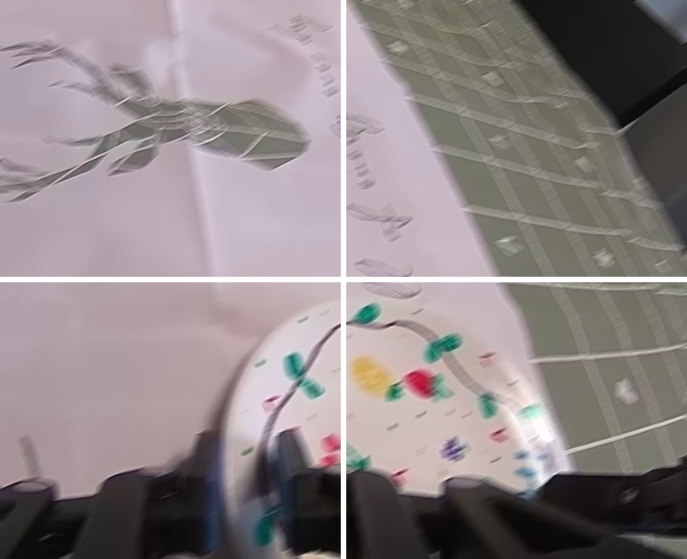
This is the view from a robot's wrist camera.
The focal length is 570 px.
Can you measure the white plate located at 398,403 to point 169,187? 124 mm
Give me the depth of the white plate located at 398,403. 203 mm
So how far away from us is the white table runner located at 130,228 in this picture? 203 mm
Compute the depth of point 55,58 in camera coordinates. 240 mm
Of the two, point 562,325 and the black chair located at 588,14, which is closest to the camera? Point 562,325
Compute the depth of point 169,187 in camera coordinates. 223 mm
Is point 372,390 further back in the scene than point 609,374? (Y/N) N
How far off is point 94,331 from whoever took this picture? 173 mm
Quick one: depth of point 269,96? 292 mm
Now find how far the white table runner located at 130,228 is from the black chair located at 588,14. 645 mm
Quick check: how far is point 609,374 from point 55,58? 334 mm
